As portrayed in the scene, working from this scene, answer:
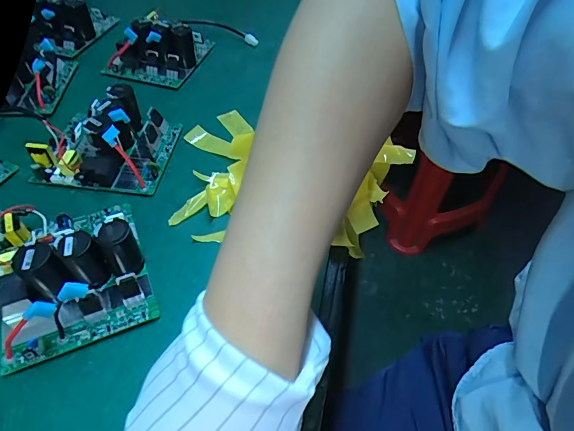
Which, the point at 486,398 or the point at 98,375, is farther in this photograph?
the point at 486,398

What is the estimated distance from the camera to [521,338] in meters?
0.318

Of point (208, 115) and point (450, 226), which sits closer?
point (208, 115)

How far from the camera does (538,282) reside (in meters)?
0.276

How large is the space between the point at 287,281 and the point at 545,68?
13.4cm

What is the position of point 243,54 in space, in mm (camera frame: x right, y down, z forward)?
(-68, -253, 612)

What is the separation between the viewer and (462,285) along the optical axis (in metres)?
1.193

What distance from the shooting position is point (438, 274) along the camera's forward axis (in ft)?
4.023

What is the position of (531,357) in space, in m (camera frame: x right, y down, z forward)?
(0.198, 0.115, 0.315)

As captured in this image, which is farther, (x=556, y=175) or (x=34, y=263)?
(x=34, y=263)

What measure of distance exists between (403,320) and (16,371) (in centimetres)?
100.0

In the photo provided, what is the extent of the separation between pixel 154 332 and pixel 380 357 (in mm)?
864

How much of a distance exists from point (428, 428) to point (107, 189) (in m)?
0.424

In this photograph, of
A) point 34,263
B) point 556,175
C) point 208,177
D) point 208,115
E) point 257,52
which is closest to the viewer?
point 556,175

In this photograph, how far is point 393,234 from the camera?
1.265 metres

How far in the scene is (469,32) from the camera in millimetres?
171

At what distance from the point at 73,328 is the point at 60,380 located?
0.041 meters

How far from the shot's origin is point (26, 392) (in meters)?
0.296

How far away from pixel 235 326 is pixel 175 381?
0.134 ft

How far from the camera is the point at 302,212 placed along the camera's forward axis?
0.166m

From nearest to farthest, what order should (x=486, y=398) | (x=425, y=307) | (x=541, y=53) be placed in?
(x=541, y=53) < (x=486, y=398) < (x=425, y=307)

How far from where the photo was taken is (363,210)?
411mm

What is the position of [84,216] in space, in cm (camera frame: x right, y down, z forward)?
(-20.6, 0.1, 39.7)
